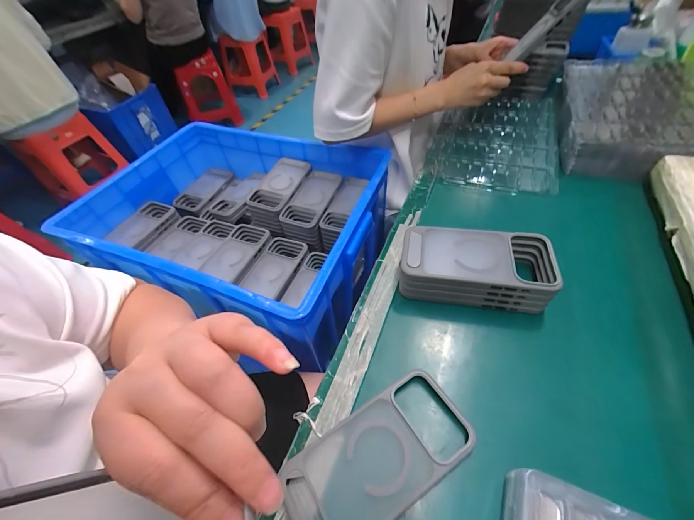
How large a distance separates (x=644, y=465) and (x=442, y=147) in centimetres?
52.8

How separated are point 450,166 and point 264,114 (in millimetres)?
2498

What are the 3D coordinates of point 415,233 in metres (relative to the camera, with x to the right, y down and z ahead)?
(0.088, -0.034, 0.377)

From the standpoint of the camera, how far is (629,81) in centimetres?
55.9

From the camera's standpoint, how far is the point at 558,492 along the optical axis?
0.209 metres

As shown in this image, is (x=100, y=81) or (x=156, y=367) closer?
(x=156, y=367)

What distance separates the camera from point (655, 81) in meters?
0.542

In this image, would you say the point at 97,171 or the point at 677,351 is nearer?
the point at 677,351

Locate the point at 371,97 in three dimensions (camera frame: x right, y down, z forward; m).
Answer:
(0.043, -0.283, 0.510)

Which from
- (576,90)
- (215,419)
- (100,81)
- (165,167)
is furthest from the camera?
(100,81)

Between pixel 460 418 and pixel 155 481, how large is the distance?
0.798ft

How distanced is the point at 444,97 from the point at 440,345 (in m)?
0.465

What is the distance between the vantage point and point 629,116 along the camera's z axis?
0.481m

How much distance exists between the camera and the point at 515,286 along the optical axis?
0.308 meters

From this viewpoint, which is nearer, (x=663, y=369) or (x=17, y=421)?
(x=17, y=421)

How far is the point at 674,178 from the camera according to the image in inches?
15.18

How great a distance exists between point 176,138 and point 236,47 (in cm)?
212.6

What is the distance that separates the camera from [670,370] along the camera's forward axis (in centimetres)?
28.2

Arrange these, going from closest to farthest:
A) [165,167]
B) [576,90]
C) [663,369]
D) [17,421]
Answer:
1. [17,421]
2. [663,369]
3. [576,90]
4. [165,167]

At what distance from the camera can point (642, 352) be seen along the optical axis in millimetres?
297

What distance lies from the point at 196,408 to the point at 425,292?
28.1 centimetres

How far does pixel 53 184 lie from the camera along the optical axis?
160.3 centimetres

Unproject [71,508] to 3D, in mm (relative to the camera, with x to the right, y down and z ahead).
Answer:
(-117, 106, 125)
